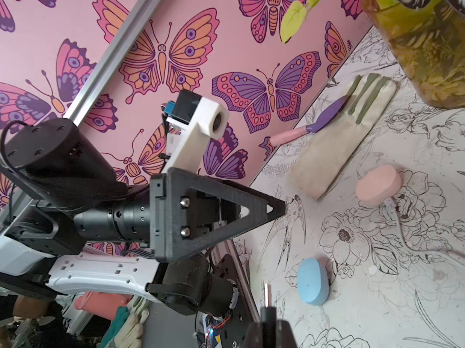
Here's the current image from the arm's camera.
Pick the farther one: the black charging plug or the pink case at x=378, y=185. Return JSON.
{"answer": "pink case"}
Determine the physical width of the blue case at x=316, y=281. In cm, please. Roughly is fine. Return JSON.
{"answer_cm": 4}
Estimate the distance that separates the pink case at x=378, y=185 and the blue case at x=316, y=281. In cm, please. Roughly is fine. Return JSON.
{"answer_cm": 15}
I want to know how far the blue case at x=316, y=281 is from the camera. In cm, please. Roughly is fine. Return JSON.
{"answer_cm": 34}
